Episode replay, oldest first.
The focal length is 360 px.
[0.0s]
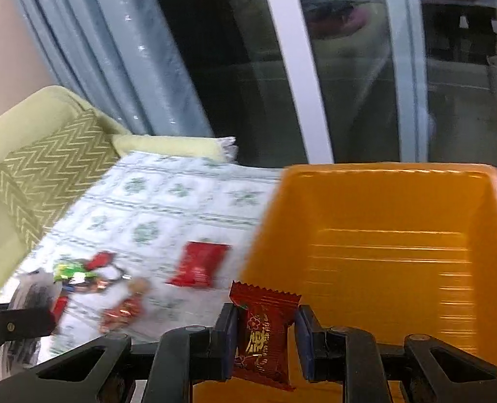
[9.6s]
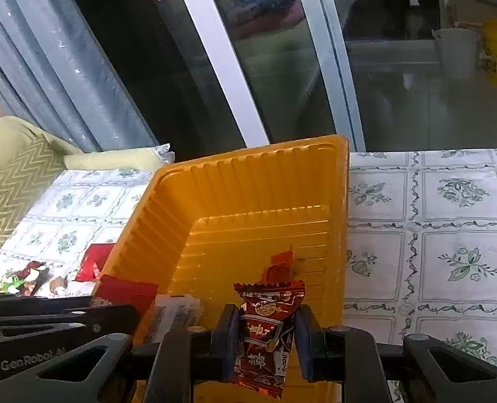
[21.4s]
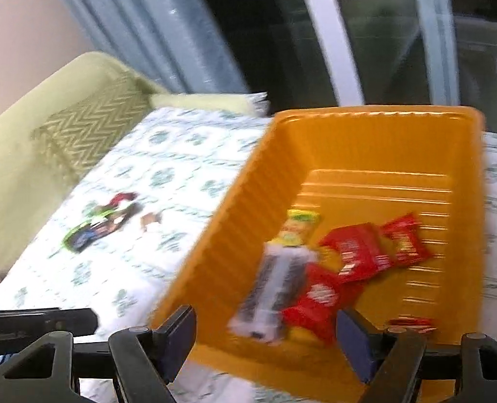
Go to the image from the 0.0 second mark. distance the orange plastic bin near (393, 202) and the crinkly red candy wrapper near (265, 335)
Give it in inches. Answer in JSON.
{"answer_in": 10.0}

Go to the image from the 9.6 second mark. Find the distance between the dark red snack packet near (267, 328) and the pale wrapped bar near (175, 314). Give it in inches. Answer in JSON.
{"answer_in": 7.6}

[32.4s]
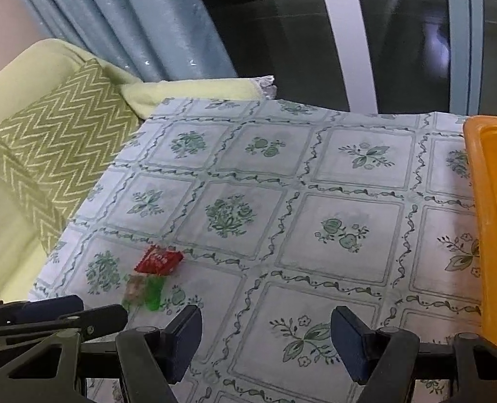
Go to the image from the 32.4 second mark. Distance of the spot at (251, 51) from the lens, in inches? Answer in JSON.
{"answer_in": 48.3}

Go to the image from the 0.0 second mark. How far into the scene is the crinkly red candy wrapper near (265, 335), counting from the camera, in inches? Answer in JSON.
{"answer_in": 5.1}

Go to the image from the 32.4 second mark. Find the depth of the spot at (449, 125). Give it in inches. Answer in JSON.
{"answer_in": 12.5}

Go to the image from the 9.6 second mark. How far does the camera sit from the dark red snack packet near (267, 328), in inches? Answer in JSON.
{"answer_in": 5.1}

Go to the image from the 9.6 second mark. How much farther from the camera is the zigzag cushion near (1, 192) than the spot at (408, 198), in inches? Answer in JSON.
{"answer_in": 25.3}

